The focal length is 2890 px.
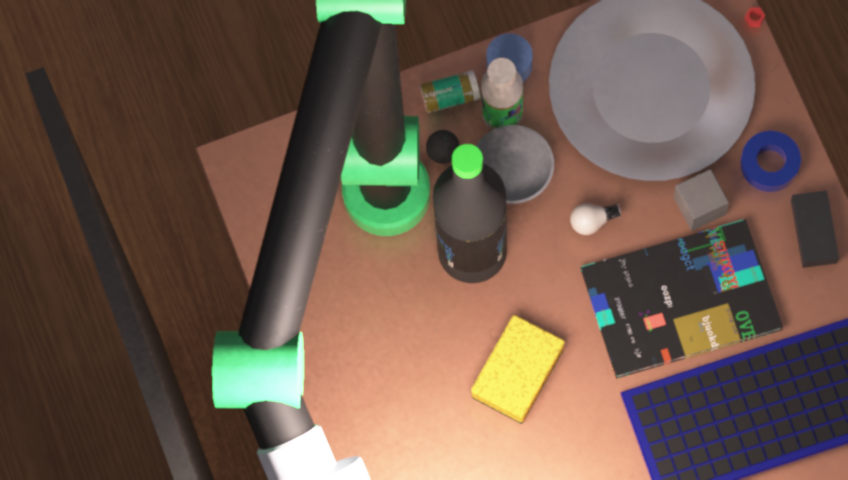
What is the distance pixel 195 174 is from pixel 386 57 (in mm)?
1130

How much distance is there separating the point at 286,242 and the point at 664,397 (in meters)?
0.57

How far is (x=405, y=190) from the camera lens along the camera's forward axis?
3.12 metres

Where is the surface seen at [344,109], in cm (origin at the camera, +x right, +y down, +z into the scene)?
(-7.4, -12.1, 267.7)

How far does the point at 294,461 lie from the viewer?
2714 mm

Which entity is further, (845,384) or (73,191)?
(845,384)

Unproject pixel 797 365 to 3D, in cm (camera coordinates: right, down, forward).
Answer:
(39.9, 13.4, 309.0)

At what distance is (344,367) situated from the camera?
3.12 meters

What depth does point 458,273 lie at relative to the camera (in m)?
3.12

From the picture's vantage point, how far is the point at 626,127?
319.3 cm

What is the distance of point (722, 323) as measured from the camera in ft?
10.21

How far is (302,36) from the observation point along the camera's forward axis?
3.93m

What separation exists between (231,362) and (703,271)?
25.65 inches

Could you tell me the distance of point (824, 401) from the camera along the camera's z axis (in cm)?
307.7

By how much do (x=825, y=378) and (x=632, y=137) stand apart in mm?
344

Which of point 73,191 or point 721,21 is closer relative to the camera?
point 73,191

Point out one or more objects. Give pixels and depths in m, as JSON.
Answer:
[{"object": "keyboard", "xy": [746, 409], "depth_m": 3.077}, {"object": "bowl", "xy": [518, 160], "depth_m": 3.185}]

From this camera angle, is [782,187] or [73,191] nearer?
[73,191]
